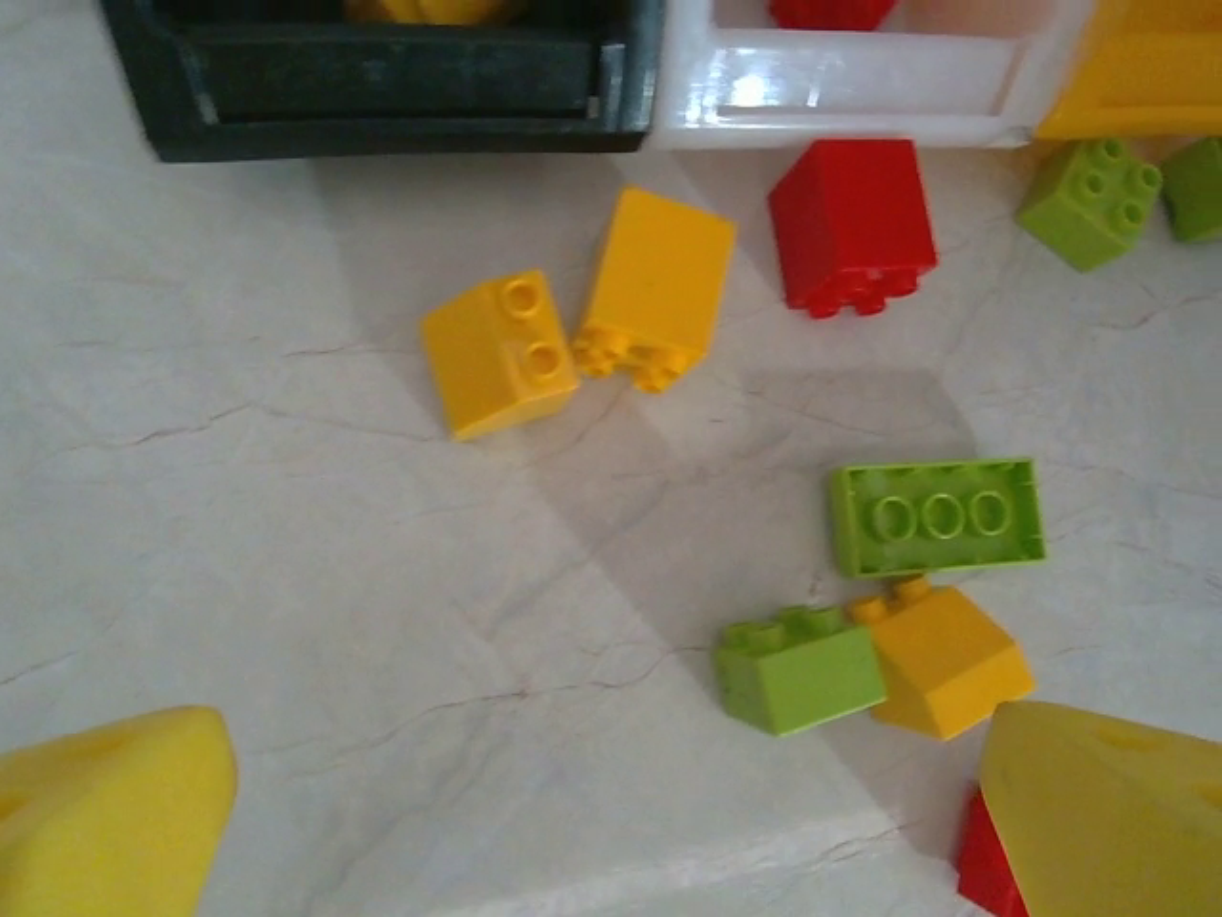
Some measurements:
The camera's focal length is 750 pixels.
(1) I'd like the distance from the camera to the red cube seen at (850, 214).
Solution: 20.4 centimeters
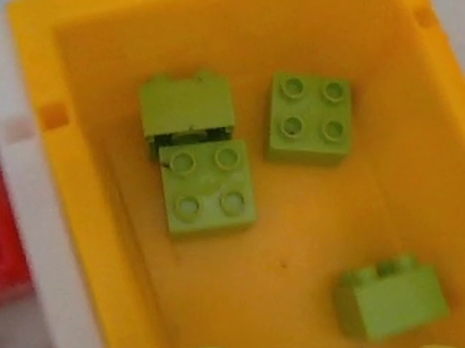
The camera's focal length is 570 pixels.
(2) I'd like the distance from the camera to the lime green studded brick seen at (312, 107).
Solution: 21.9 centimeters
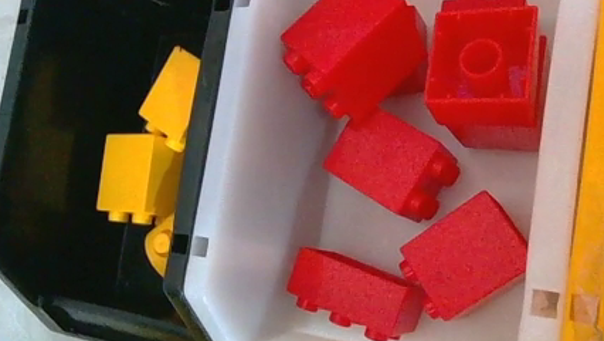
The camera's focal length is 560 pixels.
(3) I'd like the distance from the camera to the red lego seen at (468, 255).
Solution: 19.7 centimeters
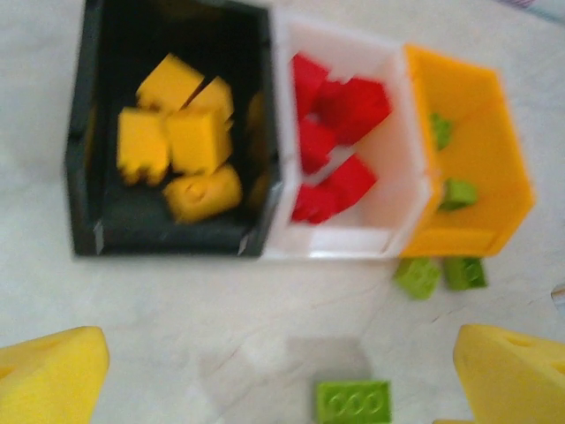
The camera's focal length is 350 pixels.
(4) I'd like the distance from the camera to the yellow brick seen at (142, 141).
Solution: 23.6 centimeters
